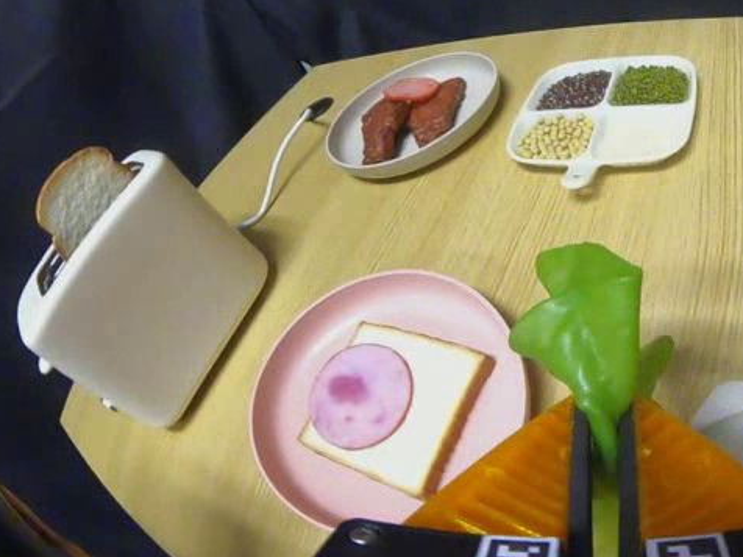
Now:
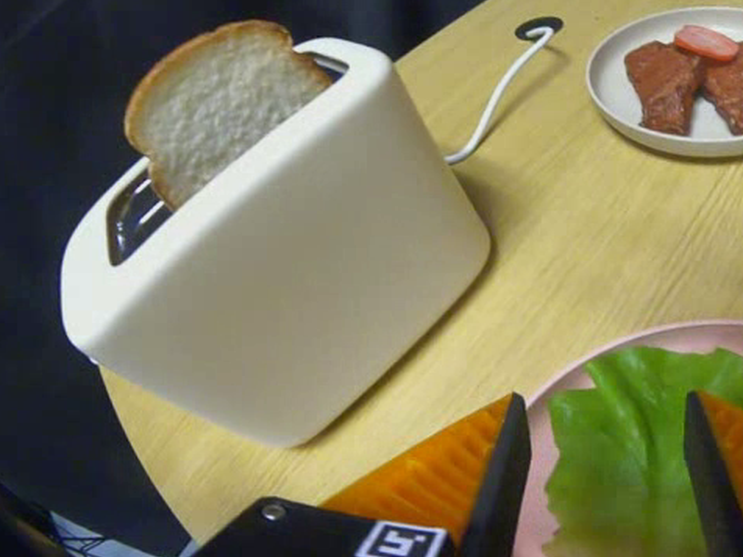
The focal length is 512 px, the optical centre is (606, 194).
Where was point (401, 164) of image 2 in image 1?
[190, 223]
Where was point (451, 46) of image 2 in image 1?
[260, 135]
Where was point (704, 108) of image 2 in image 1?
[409, 140]
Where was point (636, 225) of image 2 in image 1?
[356, 234]
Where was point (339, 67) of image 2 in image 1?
[138, 167]
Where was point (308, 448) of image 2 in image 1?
[180, 427]
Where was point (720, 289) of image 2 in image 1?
[403, 263]
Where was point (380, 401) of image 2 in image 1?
[218, 387]
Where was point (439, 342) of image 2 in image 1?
[246, 339]
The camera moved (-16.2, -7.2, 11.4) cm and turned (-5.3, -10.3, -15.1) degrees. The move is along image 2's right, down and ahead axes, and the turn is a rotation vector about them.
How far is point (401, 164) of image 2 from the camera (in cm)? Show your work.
Same point in image 1: (190, 223)
Lens distortion: too large to triangulate
Estimated depth ≈ 22.8 cm
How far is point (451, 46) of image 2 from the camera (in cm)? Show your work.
Same point in image 1: (260, 135)
Lens distortion: too large to triangulate
Estimated depth ≈ 58.7 cm
